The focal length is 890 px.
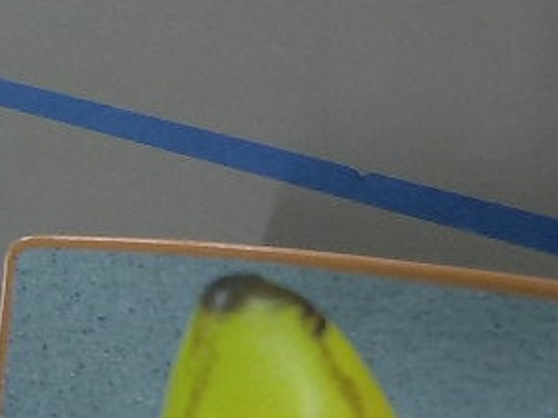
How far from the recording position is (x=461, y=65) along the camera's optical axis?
27.4 centimetres

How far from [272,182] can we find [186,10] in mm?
71

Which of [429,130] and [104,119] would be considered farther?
[104,119]

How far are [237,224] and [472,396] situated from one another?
11.1 cm

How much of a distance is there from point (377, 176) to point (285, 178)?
3.0cm

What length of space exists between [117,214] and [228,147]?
48 mm

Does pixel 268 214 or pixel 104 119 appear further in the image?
pixel 104 119

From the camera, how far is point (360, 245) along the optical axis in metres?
0.279

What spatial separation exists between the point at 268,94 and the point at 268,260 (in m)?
0.086

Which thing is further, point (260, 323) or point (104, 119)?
point (104, 119)

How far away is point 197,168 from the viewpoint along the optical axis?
0.301 m

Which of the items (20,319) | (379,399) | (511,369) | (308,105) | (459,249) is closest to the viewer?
(379,399)

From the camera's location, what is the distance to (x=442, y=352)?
21.0cm

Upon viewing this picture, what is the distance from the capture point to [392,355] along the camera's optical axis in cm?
21.3

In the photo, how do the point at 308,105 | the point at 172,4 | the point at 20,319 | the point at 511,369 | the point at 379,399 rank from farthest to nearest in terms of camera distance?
the point at 172,4, the point at 308,105, the point at 20,319, the point at 511,369, the point at 379,399

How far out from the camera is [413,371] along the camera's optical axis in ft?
0.695

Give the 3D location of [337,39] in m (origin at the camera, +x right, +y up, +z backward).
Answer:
(0.019, 0.055, -0.288)

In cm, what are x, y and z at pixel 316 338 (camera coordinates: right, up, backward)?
(0.7, -2.4, -16.8)

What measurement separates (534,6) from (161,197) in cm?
13.5

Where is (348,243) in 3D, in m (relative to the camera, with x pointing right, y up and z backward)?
(0.022, -0.011, -0.280)

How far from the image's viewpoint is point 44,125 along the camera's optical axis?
32.5 cm

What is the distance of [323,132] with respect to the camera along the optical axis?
0.941ft

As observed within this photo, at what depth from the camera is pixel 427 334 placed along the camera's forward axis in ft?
0.692
